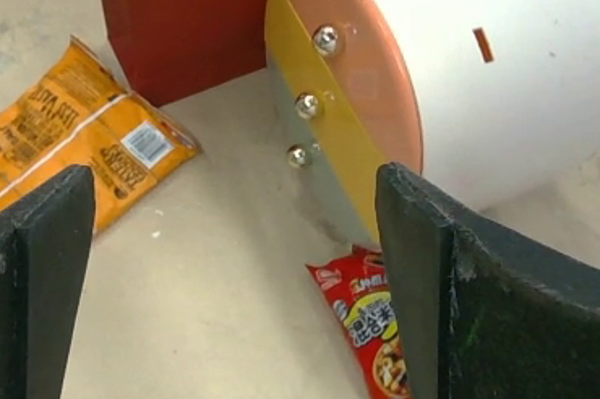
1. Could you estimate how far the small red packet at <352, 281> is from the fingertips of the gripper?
391 mm
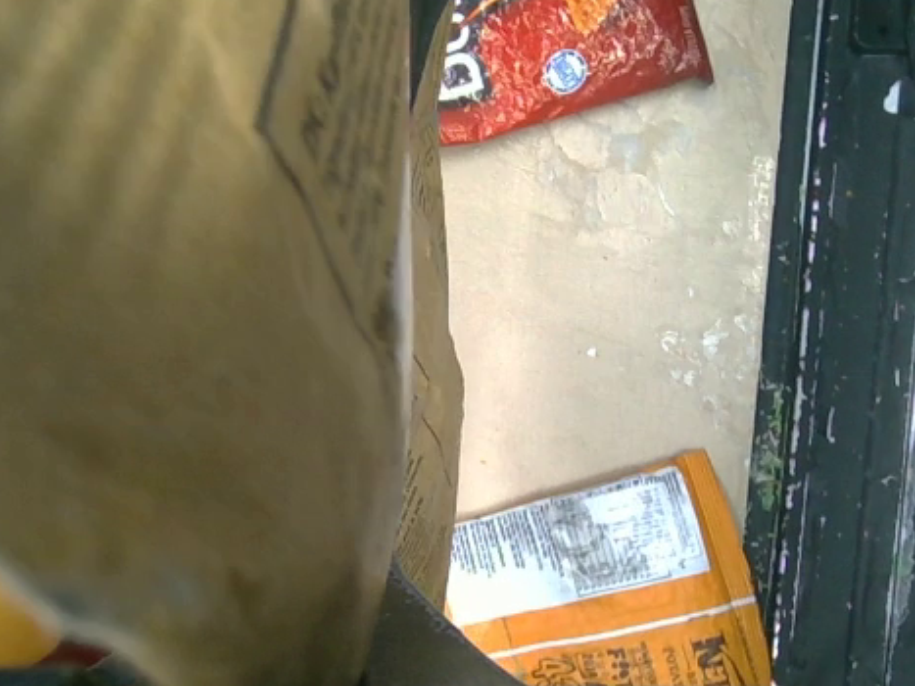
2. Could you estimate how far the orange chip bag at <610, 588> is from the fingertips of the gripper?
338 mm
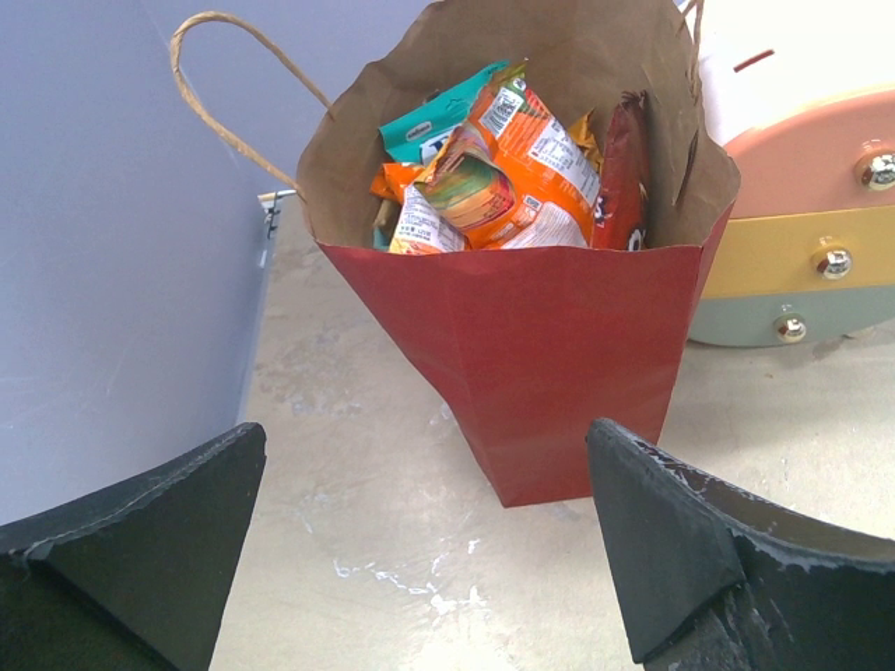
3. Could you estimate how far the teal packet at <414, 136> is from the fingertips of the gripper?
319 mm
